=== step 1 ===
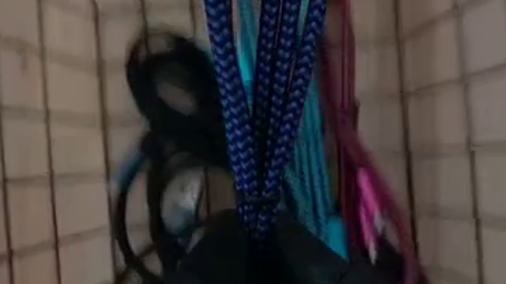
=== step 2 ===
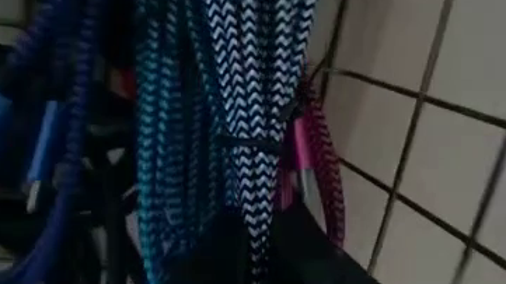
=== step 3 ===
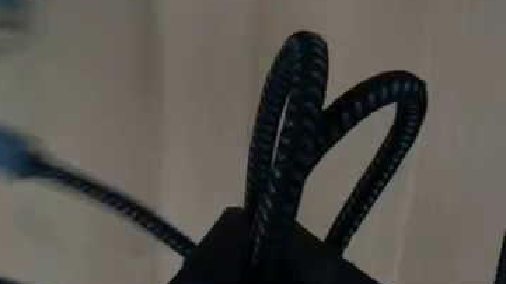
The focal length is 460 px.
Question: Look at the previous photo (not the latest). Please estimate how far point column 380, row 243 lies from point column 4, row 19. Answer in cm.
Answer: ~15.7 cm

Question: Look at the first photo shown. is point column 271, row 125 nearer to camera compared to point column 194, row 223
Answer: yes

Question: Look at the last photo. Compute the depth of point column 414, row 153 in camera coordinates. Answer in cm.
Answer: ~26.2 cm

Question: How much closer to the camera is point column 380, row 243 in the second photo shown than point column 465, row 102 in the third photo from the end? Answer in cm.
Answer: 4.2 cm

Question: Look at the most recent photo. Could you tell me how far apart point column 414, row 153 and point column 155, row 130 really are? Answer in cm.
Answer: ~14.5 cm

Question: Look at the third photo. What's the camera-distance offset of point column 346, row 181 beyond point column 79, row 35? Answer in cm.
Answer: ~4.0 cm

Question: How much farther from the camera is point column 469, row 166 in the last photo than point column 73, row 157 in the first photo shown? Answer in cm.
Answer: 3.9 cm

